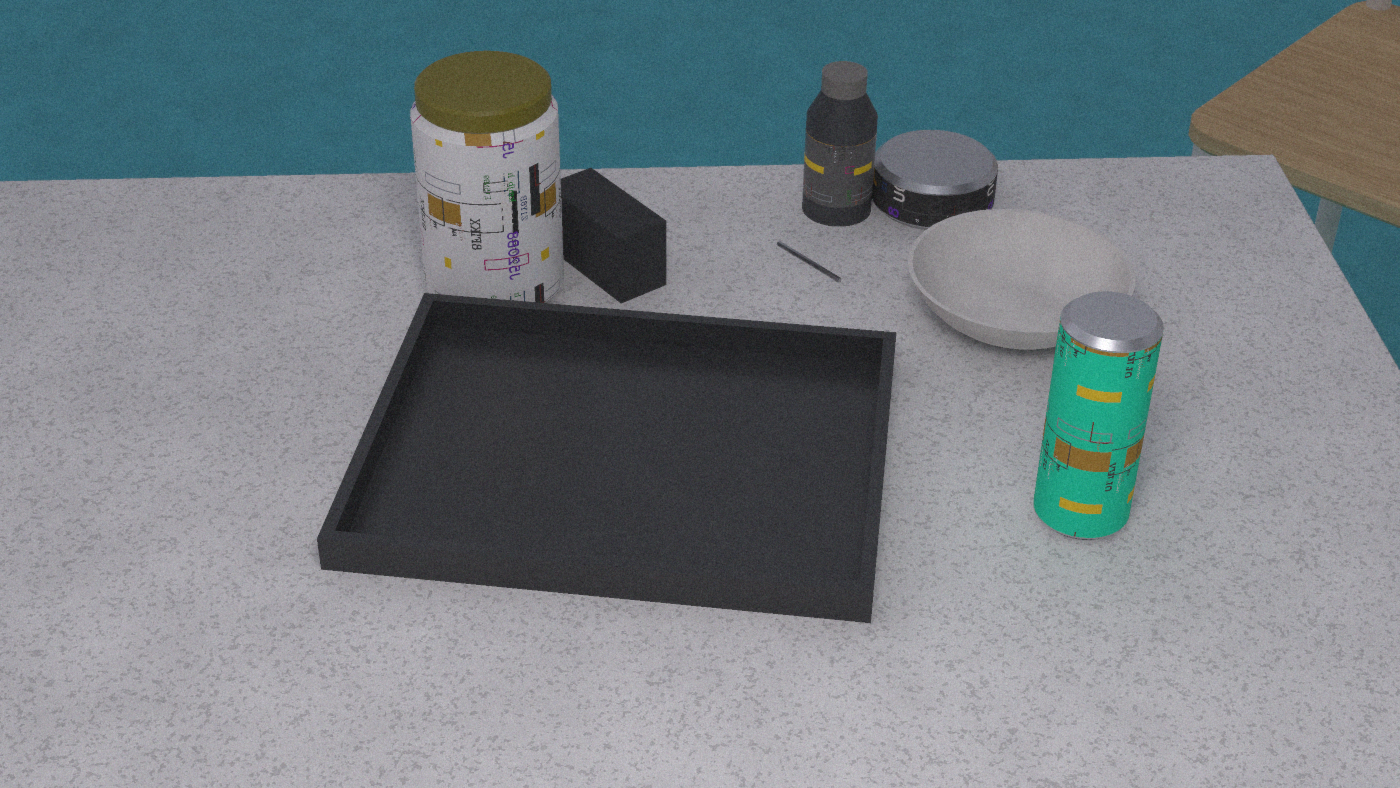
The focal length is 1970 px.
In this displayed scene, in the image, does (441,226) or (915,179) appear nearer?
(441,226)

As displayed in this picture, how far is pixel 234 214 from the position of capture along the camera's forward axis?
134.6 cm

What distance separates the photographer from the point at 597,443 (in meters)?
1.14

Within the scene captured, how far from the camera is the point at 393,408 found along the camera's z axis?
1.15 m

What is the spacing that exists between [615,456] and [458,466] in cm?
9.0

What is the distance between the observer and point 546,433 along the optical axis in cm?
115.1

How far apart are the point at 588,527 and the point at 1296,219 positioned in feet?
1.90

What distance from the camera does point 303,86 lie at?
3083 mm

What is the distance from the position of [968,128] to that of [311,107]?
1.00 metres

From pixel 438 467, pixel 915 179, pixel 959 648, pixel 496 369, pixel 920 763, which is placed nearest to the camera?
pixel 920 763

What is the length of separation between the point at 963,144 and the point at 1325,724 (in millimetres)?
529

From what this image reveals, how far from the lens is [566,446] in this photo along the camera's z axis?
114.1 centimetres

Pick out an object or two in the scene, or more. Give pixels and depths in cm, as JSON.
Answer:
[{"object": "can", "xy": [1096, 414], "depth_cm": 102.9}, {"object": "bottle", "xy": [840, 148], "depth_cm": 130.6}]

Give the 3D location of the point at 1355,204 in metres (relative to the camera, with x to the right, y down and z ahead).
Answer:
(0.658, -0.190, 1.981)

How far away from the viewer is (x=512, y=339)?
1.23 metres

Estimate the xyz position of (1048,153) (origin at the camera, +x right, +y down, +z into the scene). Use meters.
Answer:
(0.519, -0.358, 2.941)

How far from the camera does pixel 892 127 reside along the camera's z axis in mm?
3000

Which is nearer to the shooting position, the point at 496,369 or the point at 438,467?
the point at 438,467
